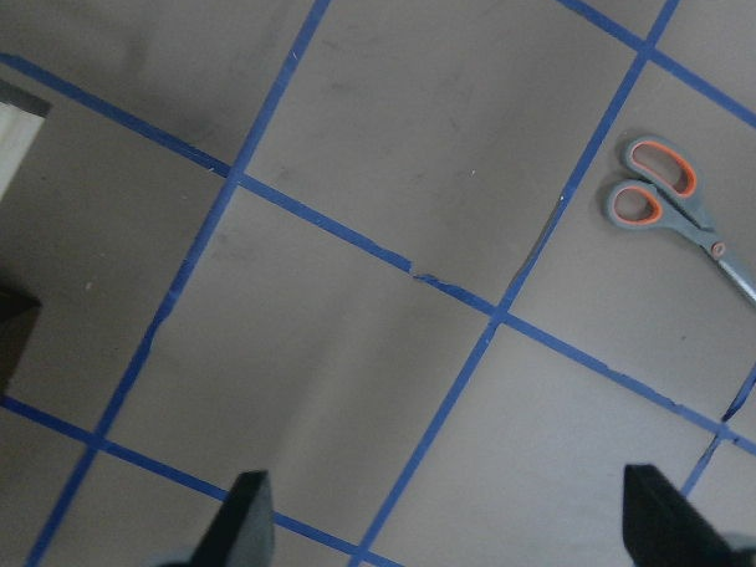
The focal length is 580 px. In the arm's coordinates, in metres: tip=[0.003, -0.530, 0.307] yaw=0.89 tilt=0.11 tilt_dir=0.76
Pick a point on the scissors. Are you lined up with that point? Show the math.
Scissors: at (675, 207)
Spot straight below the gripper: (375, 300)
Offset right in the image ≈ 0.251 m
Offset up in the image ≈ 0.071 m
Image right, in the arm's axes = (cos(yaw), sin(yaw)) = (cos(0.89), sin(0.89)) = (0.629, 0.777)
Image up, in the arm's axes = (-sin(yaw), cos(yaw)) = (-0.777, 0.629)
Move = offset right × image right + offset up × image up = 0.251 × (0.629, 0.777) + 0.071 × (-0.777, 0.629) = (0.103, 0.240) m
New position = tip + move = (0.003, -0.530) + (0.103, 0.240) = (0.106, -0.290) m
Distance to move = √(0.103² + 0.240²) = 0.261 m
Lined up (within 0.02 m)? 0.261 ≥ 0.02, so no
